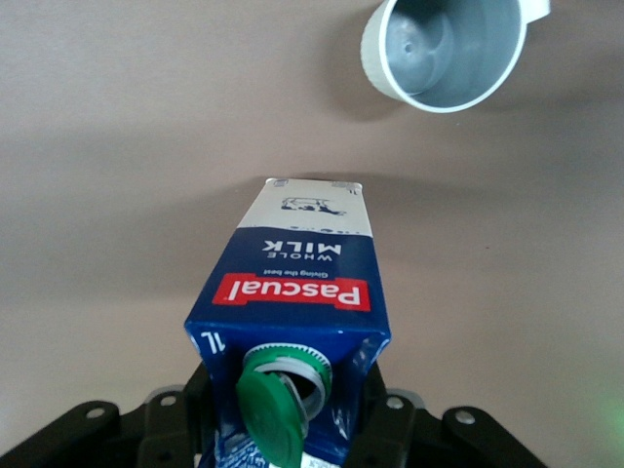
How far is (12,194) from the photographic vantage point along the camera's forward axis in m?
0.331

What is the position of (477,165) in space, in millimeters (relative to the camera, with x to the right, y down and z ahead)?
(145, -65, 336)

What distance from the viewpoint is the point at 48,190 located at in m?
0.330

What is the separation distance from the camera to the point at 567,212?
356 millimetres

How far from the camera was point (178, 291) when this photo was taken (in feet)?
1.225

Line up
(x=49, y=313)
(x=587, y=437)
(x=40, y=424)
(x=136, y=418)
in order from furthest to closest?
1. (x=587, y=437)
2. (x=40, y=424)
3. (x=49, y=313)
4. (x=136, y=418)

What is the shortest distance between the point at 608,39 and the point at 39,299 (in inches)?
21.97

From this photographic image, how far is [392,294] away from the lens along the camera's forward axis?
0.385m

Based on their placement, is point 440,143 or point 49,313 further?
point 49,313

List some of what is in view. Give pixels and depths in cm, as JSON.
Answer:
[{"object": "milk", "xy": [292, 322], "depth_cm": 12.2}, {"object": "cup", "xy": [444, 54], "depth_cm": 29.7}]

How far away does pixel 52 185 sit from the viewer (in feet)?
1.079

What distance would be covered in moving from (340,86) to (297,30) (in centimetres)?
5.3

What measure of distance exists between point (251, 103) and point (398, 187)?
147 mm

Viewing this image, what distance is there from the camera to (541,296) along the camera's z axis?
391 millimetres

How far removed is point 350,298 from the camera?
0.445 ft

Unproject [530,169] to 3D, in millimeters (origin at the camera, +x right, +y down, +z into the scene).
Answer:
(195, -62, 339)

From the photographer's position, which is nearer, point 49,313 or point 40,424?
point 49,313

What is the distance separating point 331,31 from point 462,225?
0.678 feet
